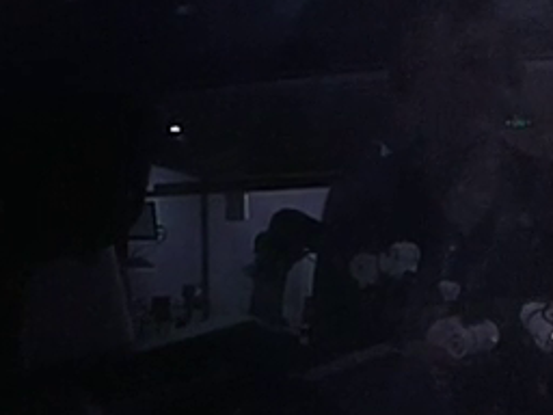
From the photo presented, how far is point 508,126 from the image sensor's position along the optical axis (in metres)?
0.050

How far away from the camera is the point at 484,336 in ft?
0.174

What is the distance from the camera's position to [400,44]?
4.7 centimetres

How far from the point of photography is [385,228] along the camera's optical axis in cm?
5.0

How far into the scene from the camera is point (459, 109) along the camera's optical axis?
4.9cm

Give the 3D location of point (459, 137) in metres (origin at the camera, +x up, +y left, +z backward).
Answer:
(0.005, -0.012, -0.049)

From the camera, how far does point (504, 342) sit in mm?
53

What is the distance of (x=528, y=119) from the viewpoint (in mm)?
50

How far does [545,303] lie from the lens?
0.053m

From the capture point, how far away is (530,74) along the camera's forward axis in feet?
0.161
